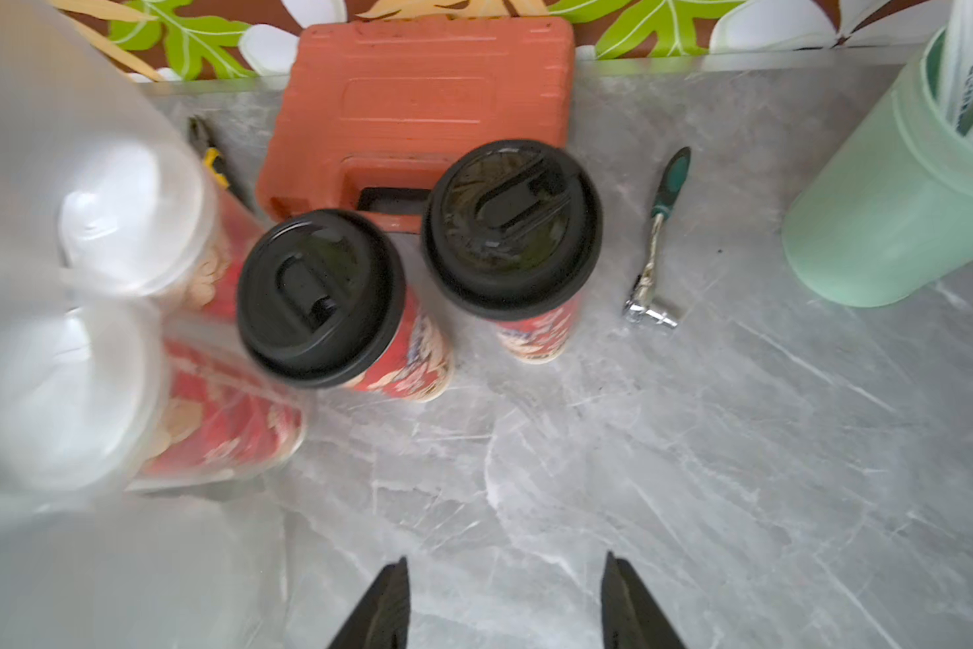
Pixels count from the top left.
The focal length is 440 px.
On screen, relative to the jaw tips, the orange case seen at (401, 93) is higher.
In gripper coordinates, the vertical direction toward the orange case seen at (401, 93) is up.
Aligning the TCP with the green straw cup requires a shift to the right.
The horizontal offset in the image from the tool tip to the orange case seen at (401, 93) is 0.085 m to the left.
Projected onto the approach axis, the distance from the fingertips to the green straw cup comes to 0.186 m.
